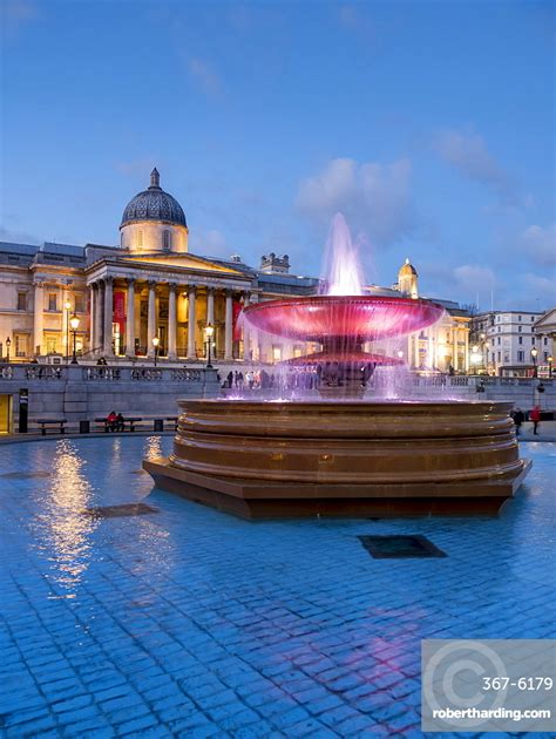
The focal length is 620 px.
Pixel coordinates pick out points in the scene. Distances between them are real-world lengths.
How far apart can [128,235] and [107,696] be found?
67585 mm

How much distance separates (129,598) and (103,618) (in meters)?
0.42

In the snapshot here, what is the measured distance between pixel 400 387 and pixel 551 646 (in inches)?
1267

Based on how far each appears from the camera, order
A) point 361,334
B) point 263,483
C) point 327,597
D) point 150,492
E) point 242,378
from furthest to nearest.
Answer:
point 242,378 > point 361,334 > point 150,492 > point 263,483 > point 327,597

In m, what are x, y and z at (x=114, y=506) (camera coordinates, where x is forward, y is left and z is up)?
(9.02, 2.40, -2.00)

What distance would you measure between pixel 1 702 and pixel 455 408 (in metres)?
6.63

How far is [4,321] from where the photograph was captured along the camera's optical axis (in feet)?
211

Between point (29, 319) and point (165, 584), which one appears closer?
point (165, 584)

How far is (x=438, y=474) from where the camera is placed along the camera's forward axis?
8.13 meters

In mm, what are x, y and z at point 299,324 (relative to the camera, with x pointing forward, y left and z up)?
(14281, -503, 1047)

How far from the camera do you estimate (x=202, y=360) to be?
62000mm

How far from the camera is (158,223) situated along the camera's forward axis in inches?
2616

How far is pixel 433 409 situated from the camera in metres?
8.47

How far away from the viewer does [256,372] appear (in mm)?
56062

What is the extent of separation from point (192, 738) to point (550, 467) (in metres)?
13.0

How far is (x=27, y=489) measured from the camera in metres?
10.5

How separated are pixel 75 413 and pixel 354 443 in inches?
958

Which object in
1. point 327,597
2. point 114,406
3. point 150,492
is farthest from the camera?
point 114,406

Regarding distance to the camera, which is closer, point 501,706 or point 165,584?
point 501,706

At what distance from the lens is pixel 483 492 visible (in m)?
8.09

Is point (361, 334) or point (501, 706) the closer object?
point (501, 706)

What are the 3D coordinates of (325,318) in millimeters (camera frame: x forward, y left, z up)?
(13656, -1053, 1131)

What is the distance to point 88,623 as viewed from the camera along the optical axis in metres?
4.57
